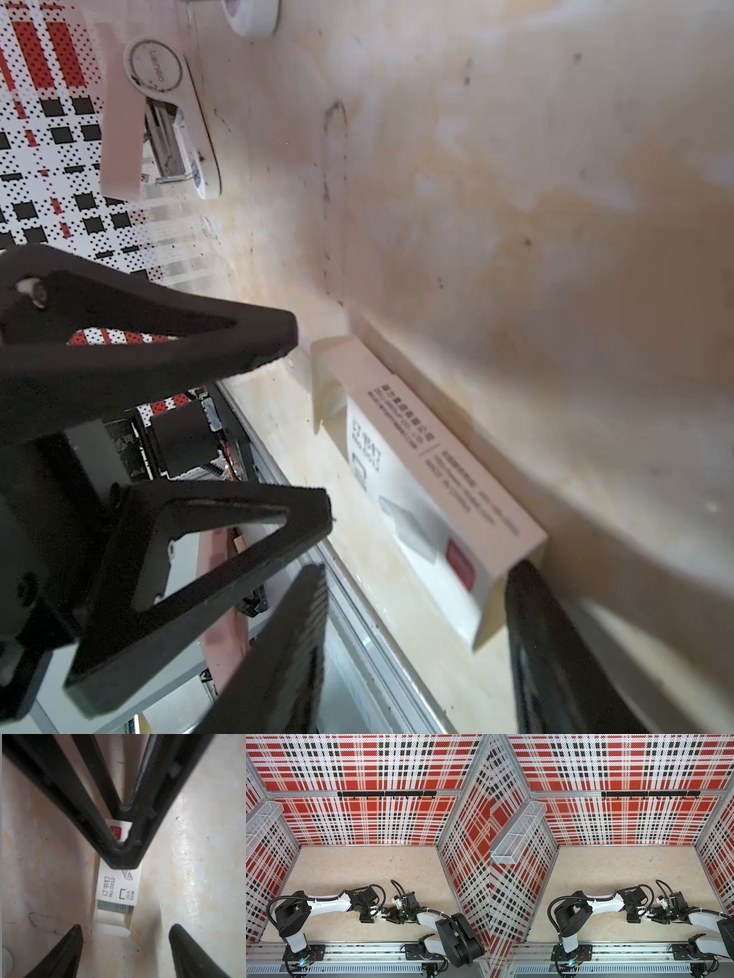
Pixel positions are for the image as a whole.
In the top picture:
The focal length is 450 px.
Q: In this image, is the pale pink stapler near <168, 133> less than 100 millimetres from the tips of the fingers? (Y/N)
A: N
